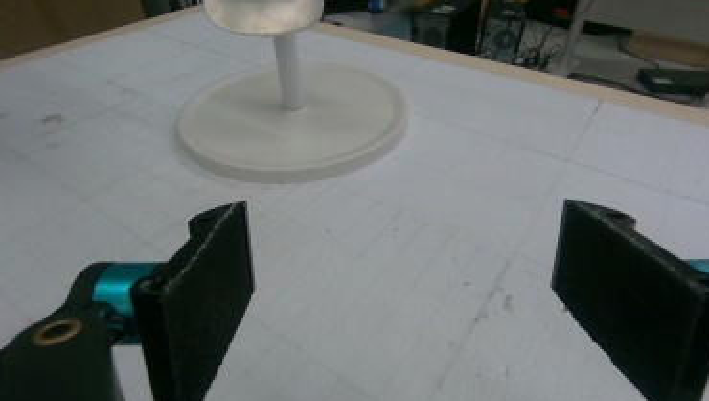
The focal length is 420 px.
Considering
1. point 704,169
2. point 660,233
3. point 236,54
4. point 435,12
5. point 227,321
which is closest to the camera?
point 227,321

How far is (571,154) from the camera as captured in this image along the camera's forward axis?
0.343 metres

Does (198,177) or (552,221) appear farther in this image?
(198,177)

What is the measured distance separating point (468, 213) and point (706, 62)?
2473 millimetres

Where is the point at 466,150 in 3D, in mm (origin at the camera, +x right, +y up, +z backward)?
(94, 42, -348)

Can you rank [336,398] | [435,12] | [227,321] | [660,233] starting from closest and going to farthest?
[227,321] → [336,398] → [660,233] → [435,12]

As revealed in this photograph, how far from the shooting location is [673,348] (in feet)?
0.214

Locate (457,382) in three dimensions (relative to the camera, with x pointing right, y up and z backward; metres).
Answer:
(0.049, -0.086, -0.194)

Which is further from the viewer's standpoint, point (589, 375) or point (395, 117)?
point (395, 117)

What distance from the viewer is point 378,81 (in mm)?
429

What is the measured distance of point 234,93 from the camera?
16.33 inches

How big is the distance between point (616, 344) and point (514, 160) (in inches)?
10.88

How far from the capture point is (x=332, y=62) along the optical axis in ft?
1.649

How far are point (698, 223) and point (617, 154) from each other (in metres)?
0.086

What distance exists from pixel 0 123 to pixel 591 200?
519 millimetres

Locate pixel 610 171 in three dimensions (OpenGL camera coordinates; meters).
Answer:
(0.201, 0.023, -0.323)

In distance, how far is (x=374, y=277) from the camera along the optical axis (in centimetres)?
24.5

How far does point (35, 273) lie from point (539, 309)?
0.296 meters

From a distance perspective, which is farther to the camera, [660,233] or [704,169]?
[704,169]

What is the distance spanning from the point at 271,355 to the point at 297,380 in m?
0.020

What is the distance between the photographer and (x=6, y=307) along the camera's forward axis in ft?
0.760

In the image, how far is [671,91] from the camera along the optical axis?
6.168 feet

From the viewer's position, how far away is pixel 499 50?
177.6 cm
